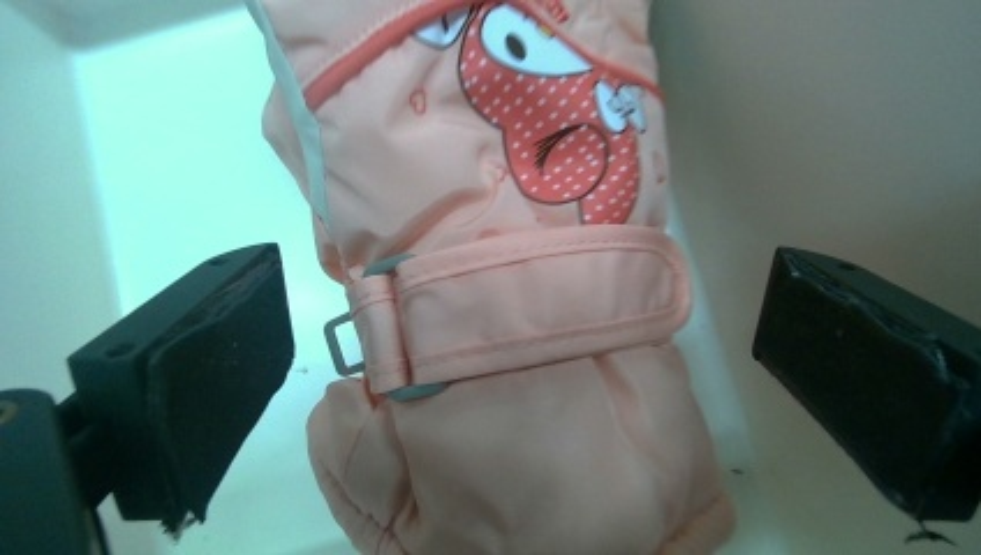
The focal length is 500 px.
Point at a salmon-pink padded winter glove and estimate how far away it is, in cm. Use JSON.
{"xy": [463, 114], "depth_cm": 9.0}
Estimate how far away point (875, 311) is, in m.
0.071
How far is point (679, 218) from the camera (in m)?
0.179
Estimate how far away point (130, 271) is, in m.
0.178
